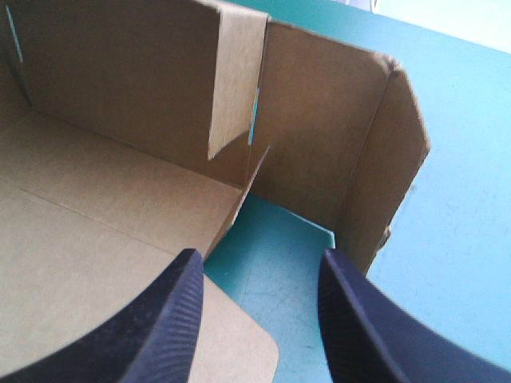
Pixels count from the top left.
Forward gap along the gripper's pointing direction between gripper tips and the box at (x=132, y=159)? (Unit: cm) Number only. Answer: 31
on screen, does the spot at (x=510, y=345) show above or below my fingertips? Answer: below
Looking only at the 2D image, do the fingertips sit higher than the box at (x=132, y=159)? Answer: no
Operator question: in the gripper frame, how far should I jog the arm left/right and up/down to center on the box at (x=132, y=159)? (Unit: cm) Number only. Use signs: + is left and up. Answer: (+14, -7)
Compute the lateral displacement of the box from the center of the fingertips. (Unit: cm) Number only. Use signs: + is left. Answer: +14
